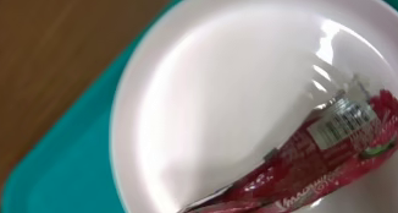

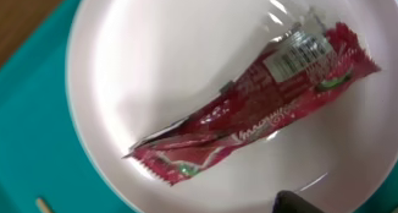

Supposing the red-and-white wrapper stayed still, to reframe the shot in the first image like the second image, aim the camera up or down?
Down
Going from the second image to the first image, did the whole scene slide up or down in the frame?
Down
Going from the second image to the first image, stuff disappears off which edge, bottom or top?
Bottom
